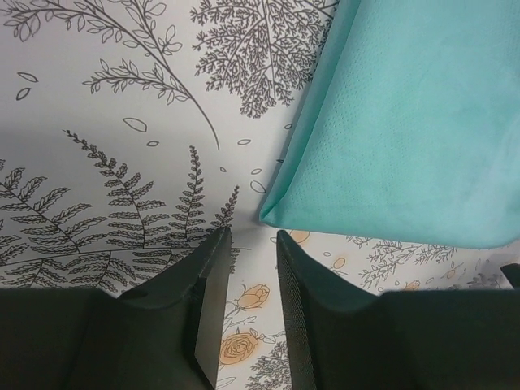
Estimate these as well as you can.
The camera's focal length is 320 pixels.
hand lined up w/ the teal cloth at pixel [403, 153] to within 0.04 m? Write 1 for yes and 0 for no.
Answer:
0
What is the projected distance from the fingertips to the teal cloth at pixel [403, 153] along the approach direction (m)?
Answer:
0.03
